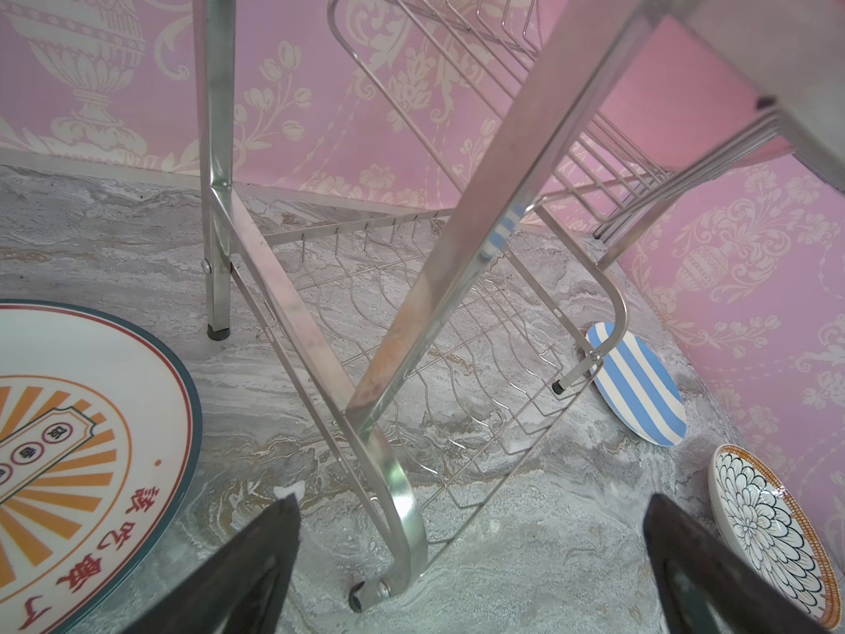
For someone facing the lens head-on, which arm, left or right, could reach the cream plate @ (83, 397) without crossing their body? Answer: right
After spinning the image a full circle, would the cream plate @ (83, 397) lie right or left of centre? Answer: left
